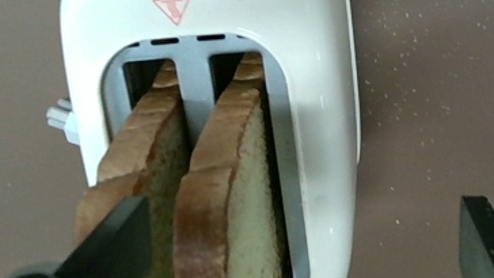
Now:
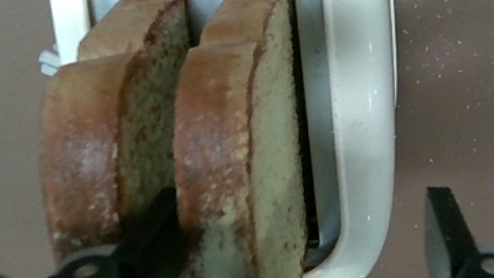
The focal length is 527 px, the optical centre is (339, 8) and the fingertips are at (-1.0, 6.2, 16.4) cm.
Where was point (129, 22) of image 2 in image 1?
[135, 145]
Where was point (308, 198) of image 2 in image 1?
[283, 246]
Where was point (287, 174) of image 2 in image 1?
[260, 243]
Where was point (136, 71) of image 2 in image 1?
[140, 188]
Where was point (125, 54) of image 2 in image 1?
[132, 175]
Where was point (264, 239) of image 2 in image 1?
out of view
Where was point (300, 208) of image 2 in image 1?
[273, 262]
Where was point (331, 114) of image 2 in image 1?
[300, 191]
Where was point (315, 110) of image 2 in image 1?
[287, 183]
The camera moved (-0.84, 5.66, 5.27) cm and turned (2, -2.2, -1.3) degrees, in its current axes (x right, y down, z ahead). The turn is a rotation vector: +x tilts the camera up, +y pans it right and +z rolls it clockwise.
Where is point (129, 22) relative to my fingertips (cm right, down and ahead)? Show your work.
In image 1: (135, 145)
Lens distortion: small
Corrected for the turn = (135, 145) rotated by (-2, 2.2, 1.3) degrees = (153, 158)
Disparity in y = 158 - 22 = 136 px
Pixels from centre = 158 - 8 = 150 px
Depth = (focal length × move down - pixels from centre × move ahead) / disparity = (527 × 5.66 - 150 × 5.27) / 136 = (2982.82 - 790.5) / 136 = 2192.32 / 136 = 16.1 cm
Right of the camera = (x - centre x) × depth / focal length = (129 - 339) × 16.1 / 527 = -6.4 cm
Down from the camera = (y - centre y) × depth / focal length = (22 - 8) × 16.1 / 527 = 0.4 cm
From the fingertips = (right, down, depth) - fingertips = (-6.4, 0.4, 16.1) - (-1.0, 6.2, 16.4) = (-5.4, -5.8, -0.3) cm
If I closed now, would that point be between the fingertips? no
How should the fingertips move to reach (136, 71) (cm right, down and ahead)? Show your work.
In image 1: (140, 188)
Lens distortion: small
Corrected for the turn = (140, 188) rotated by (-2, 2.2, 1.3) degrees = (156, 202)
Disparity in y = 202 - 71 = 131 px
Pixels from centre = 202 - 8 = 194 px
Depth = (focal length × move down - pixels from centre × move ahead) / disparity = (527 × 5.66 - 194 × 5.27) / 131 = (2982.82 - 1022.38) / 131 = 1960.44 / 131 = 15.0 cm
Right of the camera = (x - centre x) × depth / focal length = (136 - 339) × 15.0 / 527 = -5.8 cm
Down from the camera = (y - centre y) × depth / focal length = (71 - 8) × 15.0 / 527 = 1.8 cm
From the fingertips = (right, down, depth) - fingertips = (-5.8, 1.8, 15.0) - (-1.0, 6.2, 16.4) = (-4.8, -4.4, -1.4) cm
If I closed now, would that point be between the fingertips? no
